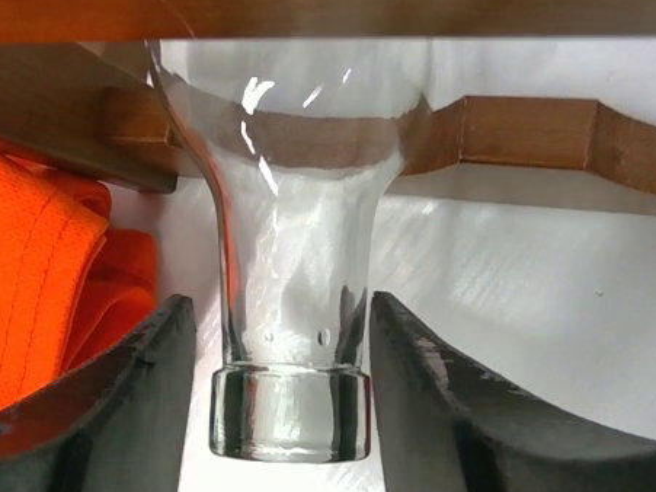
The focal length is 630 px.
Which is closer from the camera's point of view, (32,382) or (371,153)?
(371,153)

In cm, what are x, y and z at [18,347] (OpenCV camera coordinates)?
(-7.4, 2.4, 14.6)

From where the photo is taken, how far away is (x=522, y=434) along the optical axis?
0.074 m

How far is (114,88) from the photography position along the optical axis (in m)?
0.162

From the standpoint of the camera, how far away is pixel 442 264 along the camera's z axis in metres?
0.173

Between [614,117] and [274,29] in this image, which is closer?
[274,29]

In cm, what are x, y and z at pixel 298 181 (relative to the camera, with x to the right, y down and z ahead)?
(-0.6, -1.2, 11.7)

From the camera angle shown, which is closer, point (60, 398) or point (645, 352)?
point (60, 398)

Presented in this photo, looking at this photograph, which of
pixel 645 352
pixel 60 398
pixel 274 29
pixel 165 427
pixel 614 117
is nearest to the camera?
pixel 274 29

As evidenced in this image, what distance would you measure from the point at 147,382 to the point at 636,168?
4.20 inches

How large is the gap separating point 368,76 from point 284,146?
0.020 metres

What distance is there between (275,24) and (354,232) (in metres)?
0.066

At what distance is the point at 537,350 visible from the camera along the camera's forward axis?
165mm

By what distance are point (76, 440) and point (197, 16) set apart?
4.7cm

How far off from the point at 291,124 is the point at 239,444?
0.059 meters

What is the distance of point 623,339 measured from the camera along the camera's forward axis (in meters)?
0.160

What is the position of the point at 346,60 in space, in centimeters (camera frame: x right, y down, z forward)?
(0.3, -3.3, 11.0)

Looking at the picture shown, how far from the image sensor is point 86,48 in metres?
0.153

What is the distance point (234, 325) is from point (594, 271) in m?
0.095

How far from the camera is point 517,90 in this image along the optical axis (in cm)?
17.2

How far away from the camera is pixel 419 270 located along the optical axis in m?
0.175

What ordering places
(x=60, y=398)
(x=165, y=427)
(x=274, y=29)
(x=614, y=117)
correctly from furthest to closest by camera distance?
(x=614, y=117), (x=165, y=427), (x=60, y=398), (x=274, y=29)

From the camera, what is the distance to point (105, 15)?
65 millimetres
